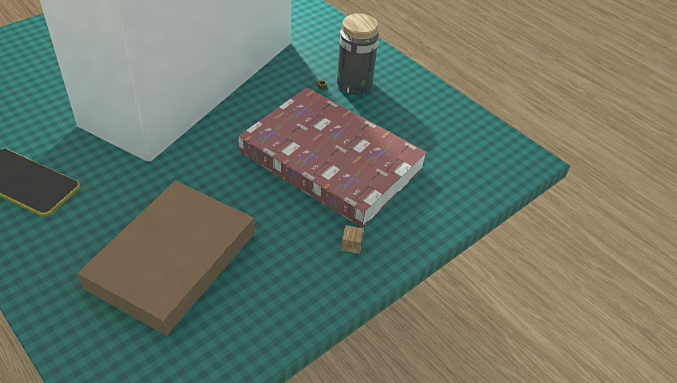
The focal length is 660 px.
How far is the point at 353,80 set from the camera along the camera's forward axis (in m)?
1.174

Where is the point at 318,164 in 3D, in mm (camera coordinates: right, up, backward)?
(-31, 41, -1020)

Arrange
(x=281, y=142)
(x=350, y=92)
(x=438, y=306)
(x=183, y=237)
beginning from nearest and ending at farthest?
(x=183, y=237) → (x=281, y=142) → (x=350, y=92) → (x=438, y=306)

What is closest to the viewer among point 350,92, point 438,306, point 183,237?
point 183,237

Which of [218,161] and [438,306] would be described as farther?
[438,306]

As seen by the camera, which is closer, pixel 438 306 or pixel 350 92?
pixel 350 92

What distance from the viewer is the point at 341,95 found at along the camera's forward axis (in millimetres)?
1199

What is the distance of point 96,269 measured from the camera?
2.815ft

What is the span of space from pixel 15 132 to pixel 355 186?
56.8 cm

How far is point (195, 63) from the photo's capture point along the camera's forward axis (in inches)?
41.34

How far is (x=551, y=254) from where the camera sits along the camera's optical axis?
6.857 feet

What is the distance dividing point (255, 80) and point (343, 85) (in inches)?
6.48

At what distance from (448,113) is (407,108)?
0.240 feet

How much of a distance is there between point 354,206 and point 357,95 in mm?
308

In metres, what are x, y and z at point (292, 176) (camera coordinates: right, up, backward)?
(-0.071, 0.023, -1.022)

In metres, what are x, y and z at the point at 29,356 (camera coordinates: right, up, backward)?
(-0.378, -0.202, -0.807)

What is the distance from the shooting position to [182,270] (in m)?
0.865

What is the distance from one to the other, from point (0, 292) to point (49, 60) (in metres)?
0.521

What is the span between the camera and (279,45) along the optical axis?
126.4 centimetres

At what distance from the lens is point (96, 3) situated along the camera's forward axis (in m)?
0.867

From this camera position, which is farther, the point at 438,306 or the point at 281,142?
the point at 438,306

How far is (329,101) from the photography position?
3.701 ft

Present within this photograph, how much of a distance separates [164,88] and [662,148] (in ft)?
6.858
